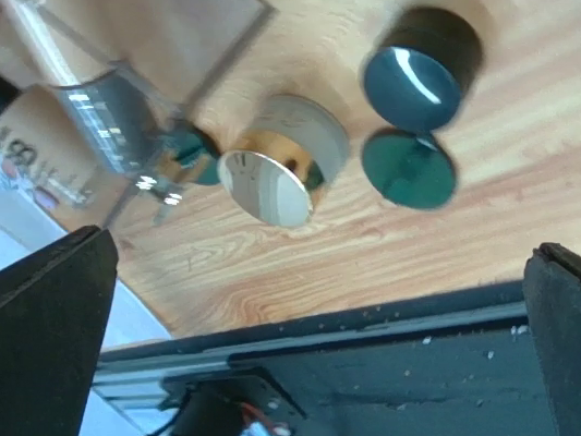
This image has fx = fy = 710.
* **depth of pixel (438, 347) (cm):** 48.0
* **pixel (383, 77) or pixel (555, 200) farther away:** pixel (555, 200)
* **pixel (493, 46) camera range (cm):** 29.2
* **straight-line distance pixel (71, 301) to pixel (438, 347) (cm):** 38.6
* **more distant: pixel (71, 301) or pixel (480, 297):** pixel (480, 297)
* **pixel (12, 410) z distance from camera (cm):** 10.6
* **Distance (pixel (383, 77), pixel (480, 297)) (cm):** 18.6
